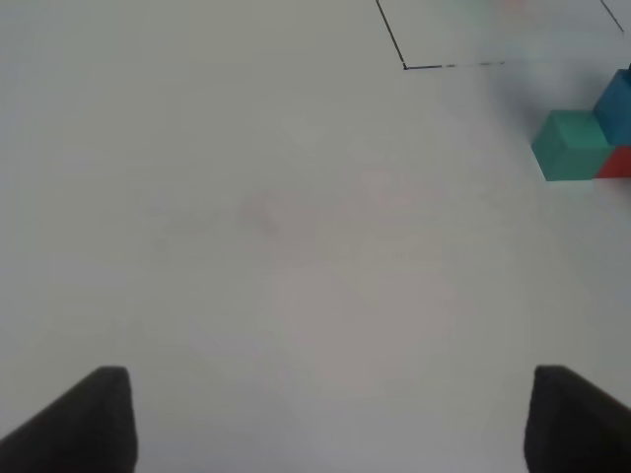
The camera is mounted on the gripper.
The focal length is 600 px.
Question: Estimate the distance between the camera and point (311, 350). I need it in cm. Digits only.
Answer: 37.3

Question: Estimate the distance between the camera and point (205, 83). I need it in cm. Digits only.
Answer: 50.6

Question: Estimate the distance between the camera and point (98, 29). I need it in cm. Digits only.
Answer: 53.1

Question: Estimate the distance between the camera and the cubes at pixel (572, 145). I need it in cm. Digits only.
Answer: 45.3

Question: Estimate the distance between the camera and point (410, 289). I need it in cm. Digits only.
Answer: 40.7

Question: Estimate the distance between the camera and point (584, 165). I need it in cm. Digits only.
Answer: 47.0

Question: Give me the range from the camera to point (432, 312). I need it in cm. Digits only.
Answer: 39.8

